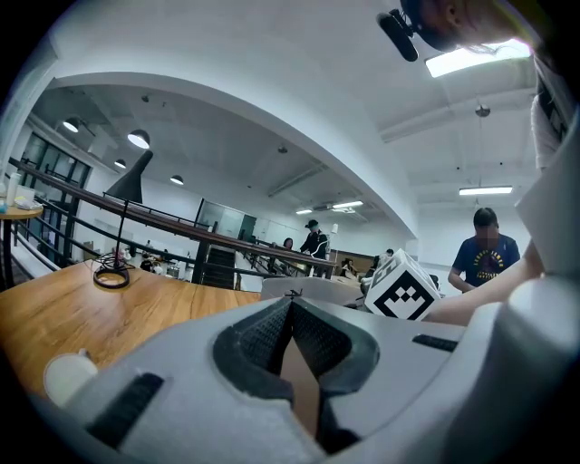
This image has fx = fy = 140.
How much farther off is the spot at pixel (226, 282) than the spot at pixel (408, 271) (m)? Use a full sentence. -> The depth offset of the spot at pixel (226, 282) relative to the spot at pixel (408, 271) is 4.65 m.
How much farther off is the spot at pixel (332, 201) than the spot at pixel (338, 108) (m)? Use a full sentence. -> The depth offset of the spot at pixel (332, 201) relative to the spot at pixel (338, 108) is 3.83 m.
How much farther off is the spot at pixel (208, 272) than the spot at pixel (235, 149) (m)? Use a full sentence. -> The depth offset of the spot at pixel (208, 272) relative to the spot at pixel (235, 149) is 1.02 m.
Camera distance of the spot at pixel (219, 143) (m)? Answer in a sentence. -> The distance between the camera and the spot at pixel (219, 143) comes out to 3.43 m.
